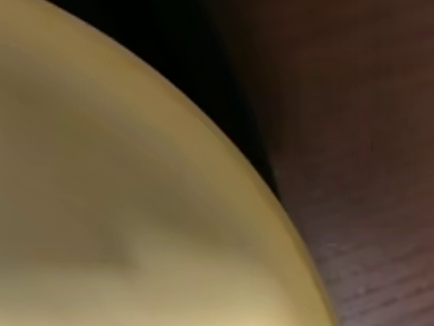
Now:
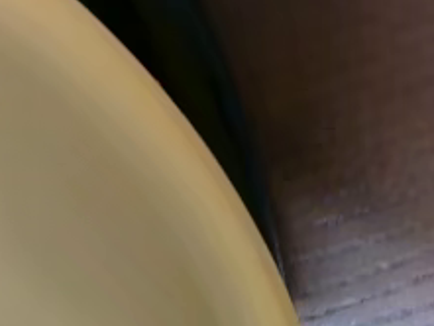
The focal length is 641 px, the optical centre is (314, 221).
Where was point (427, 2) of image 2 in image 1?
[397, 96]
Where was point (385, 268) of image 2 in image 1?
[362, 293]
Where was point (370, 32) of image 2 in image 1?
[355, 116]
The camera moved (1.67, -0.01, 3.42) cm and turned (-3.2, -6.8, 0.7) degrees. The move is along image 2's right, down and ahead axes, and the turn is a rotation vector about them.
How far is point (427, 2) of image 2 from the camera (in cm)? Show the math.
Same point in image 1: (397, 96)
Lens distortion: small
Without the rotation = (397, 96) rotated by (3.2, 6.8, -0.7) degrees = (476, 53)
Parallax in y = 53 - 2 = 51 px
Pixels from centre = 53 - 221 = -168 px
Depth = (focal length * move down - pixels from centre * move ahead) / parallax = (641 * (-0.01) - (-168) * 3.42) / 51 = (-6.41 - (-574.56)) / 51 = 568.15 / 51 = 11.1 cm
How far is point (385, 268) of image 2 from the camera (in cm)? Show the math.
Same point in image 1: (362, 293)
Lens distortion: small
Without the rotation = (362, 293) rotated by (3.2, 6.8, -0.7) degrees = (440, 257)
Parallax in x = 440 - 385 = 55 px
Pixels from centre = 440 - 314 = 126 px
Depth = (focal length * move right - pixels from centre * move ahead) / parallax = (641 * 1.67 - 126 * 3.42) / 55 = (1070.47 - 430.92) / 55 = 639.55 / 55 = 11.6 cm
